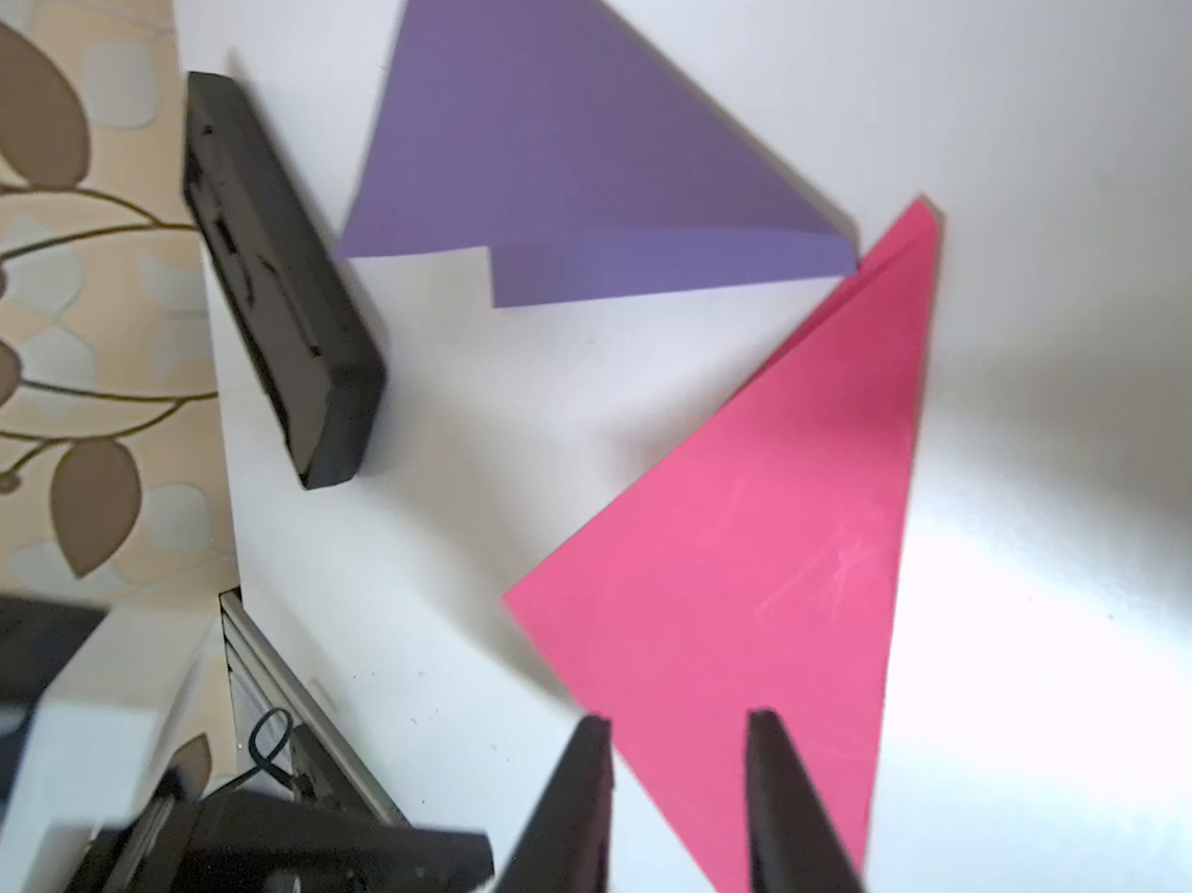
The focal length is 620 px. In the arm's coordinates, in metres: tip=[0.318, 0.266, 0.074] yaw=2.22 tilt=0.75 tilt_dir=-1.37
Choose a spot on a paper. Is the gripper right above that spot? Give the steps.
Paper: pixel (549, 147)
Where the gripper would land: (860, 595)
Offset right in the image ≈ -0.103 m
Offset up in the image ≈ 0.107 m
Image right, in the arm's axes = (cos(yaw), sin(yaw)) = (cos(2.22), sin(2.22)) = (-0.605, 0.797)
Image up, in the arm's axes = (-sin(yaw), cos(yaw)) = (-0.797, -0.605)
Move = offset right × image right + offset up × image up = -0.103 × (-0.605, 0.797) + 0.107 × (-0.797, -0.605) = (-0.023, -0.147) m
Goal = tip + move = (0.318, 0.266) + (-0.023, -0.147) = (0.295, 0.119) m
Distance to move = √((-0.023)² + (-0.147)²) = 0.149 m
Lined up (within 0.02 m)? 0.149 ≥ 0.02, so no
